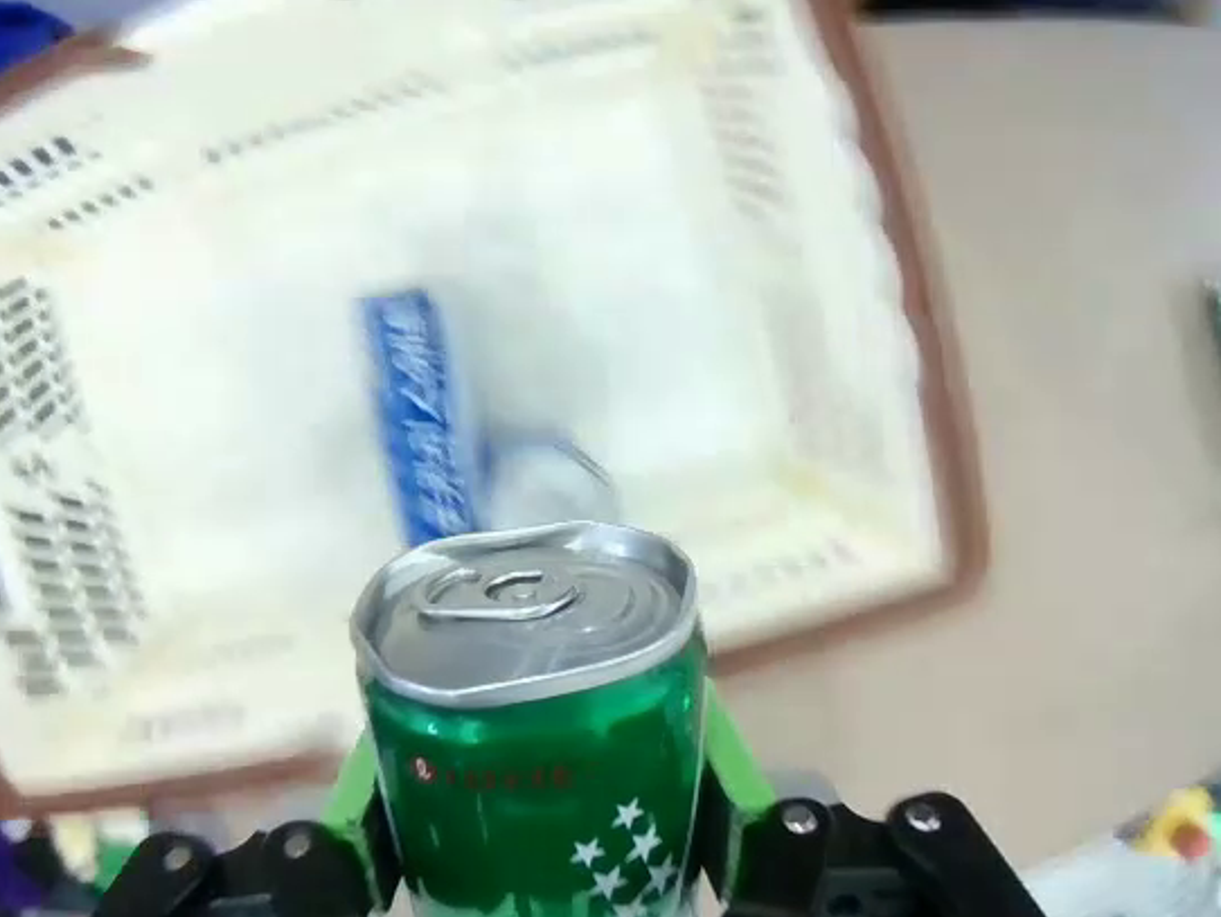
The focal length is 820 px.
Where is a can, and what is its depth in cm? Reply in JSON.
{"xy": [535, 744], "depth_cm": 9.8}
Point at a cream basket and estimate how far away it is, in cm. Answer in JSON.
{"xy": [7, 474], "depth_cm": 33.0}
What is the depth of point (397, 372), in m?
0.38
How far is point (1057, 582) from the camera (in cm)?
44.8
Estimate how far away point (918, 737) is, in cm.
46.6
